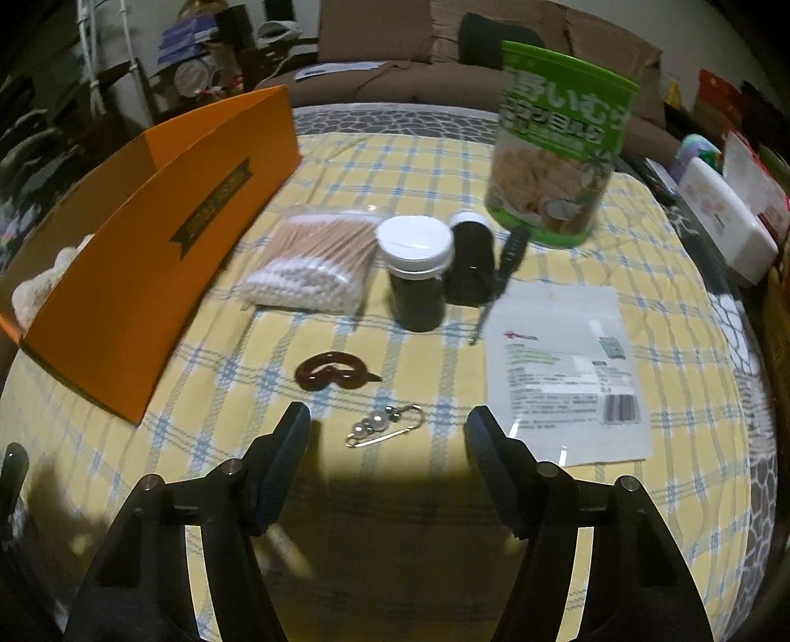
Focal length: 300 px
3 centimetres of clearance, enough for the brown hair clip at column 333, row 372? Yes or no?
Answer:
yes
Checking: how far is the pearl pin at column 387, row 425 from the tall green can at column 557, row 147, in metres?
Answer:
0.188 metres
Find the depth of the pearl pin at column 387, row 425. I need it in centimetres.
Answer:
13.4 centimetres
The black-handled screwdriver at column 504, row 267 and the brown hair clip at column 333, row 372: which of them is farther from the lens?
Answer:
the black-handled screwdriver
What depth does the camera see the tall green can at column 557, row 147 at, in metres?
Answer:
0.143 metres
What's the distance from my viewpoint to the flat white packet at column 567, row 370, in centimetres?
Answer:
13.4 centimetres
